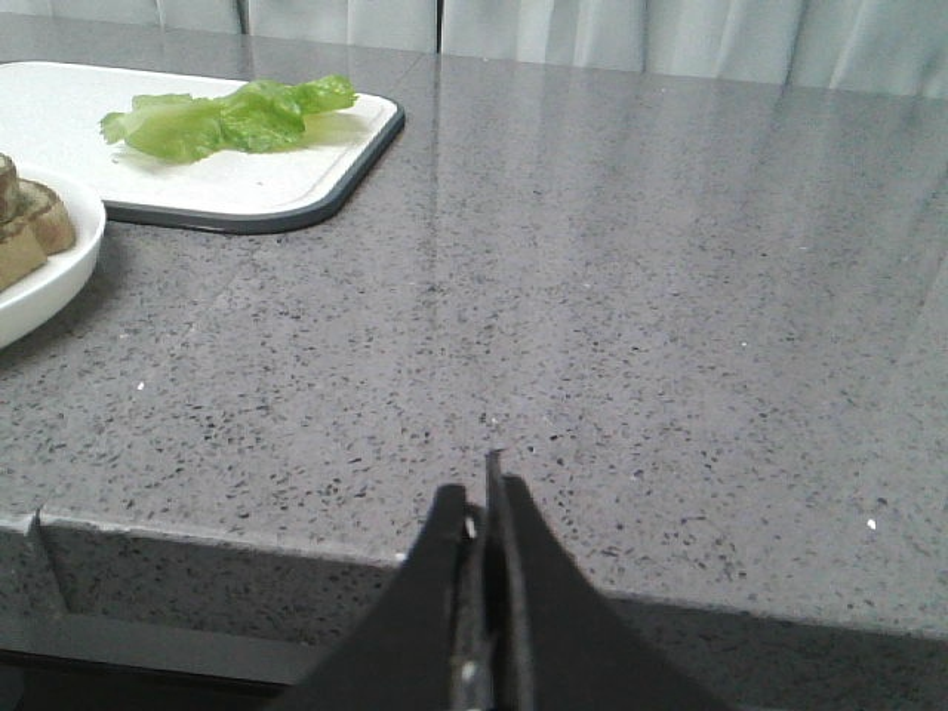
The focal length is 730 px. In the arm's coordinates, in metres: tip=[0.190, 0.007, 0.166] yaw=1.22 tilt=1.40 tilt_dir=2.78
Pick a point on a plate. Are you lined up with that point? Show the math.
Plate: at (45, 282)
Going straight down, the gripper lands: below the picture
Offset right in the picture ≈ -0.148 m
Offset up in the picture ≈ 0.142 m
Picture right, in the arm's axes = (cos(yaw), sin(yaw)) = (cos(1.22), sin(1.22)) = (0.344, 0.939)
Picture up, in the arm's axes = (-sin(yaw), cos(yaw)) = (-0.939, 0.344)
Move = offset right × picture right + offset up × picture up = -0.148 × (0.344, 0.939) + 0.142 × (-0.939, 0.344) = (-0.184, -0.090) m
New position = tip + move = (0.190, 0.007) + (-0.184, -0.090) = (0.006, -0.083) m
Distance to move = √((-0.184)² + (-0.090)²) = 0.205 m
Lined up (within 0.02 m)? 0.205 ≥ 0.02, so no
